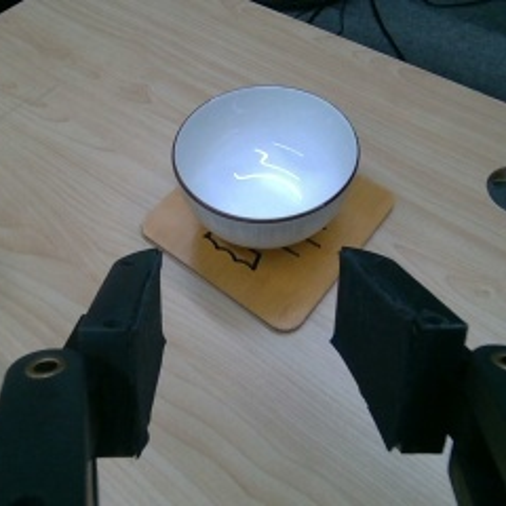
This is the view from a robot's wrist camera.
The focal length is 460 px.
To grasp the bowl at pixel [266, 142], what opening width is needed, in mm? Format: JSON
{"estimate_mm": 112}
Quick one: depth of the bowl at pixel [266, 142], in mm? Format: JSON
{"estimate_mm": 308}
